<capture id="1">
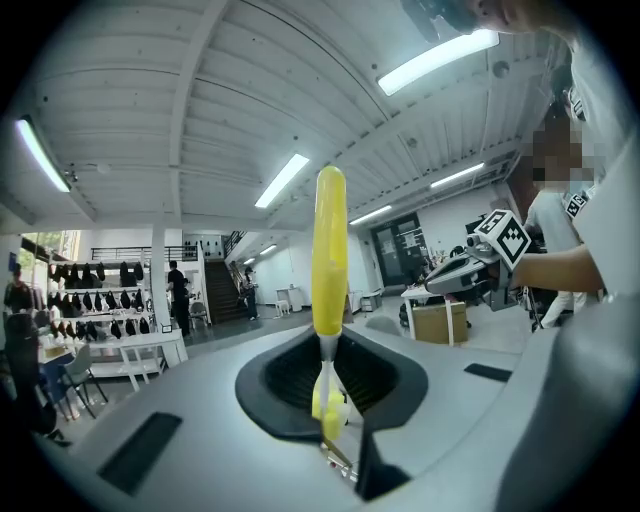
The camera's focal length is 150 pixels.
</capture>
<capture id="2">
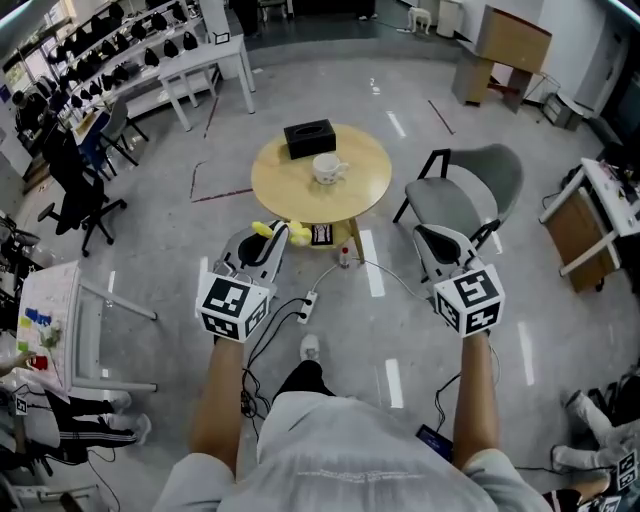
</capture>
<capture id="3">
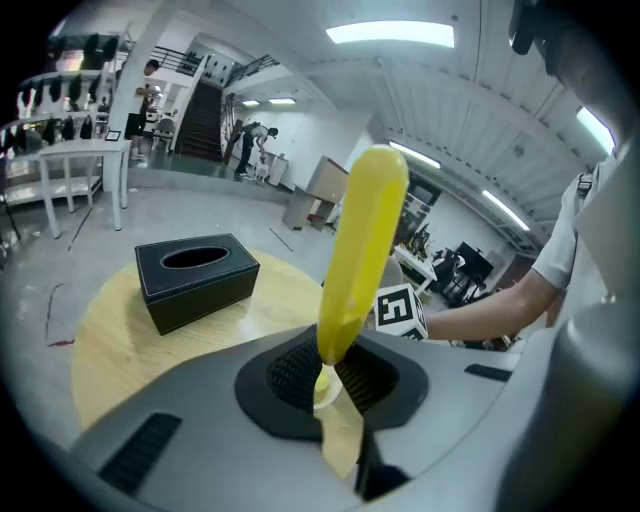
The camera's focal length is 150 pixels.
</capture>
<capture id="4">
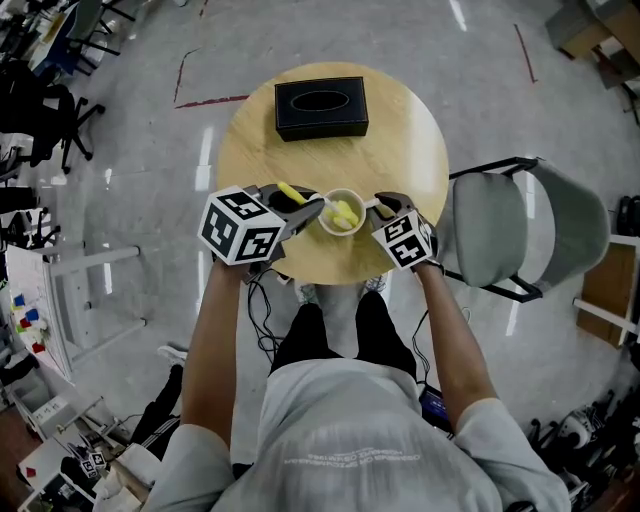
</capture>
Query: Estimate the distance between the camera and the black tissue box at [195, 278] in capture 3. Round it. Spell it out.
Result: Nineteen centimetres.
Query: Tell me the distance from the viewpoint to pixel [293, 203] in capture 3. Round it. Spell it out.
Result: Two hundred fifty-two centimetres.
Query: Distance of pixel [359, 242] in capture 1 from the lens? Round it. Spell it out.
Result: Five hundred fifteen centimetres.
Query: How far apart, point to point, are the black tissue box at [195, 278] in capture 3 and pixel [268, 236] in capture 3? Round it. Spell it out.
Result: Two hundred five centimetres.
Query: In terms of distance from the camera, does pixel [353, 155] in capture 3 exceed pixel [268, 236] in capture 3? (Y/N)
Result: Y.
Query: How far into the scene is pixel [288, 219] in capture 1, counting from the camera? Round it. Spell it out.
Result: Four hundred four centimetres.
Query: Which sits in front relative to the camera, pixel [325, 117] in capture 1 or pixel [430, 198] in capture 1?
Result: Pixel [325, 117] in capture 1.
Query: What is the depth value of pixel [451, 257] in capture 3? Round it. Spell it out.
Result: Two hundred eight centimetres.
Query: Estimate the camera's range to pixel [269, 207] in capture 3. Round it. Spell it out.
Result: Three hundred two centimetres.
